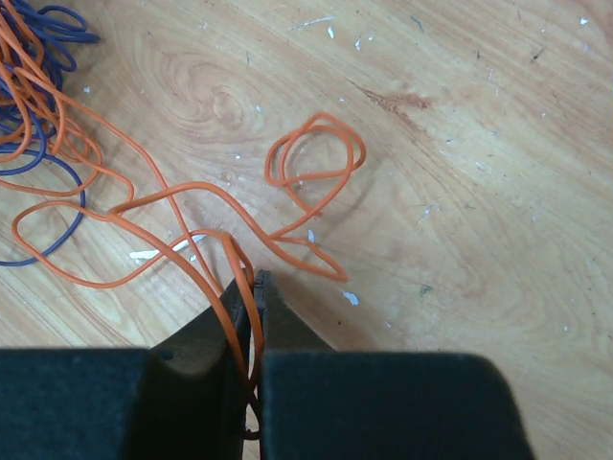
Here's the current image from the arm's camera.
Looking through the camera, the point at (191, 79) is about 6.1 in away.
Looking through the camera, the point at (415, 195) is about 5.8 in away.
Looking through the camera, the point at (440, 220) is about 5.8 in away.
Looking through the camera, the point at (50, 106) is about 5.8 in away.
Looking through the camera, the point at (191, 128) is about 6.1 in away.
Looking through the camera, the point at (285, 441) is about 1.2 in away.
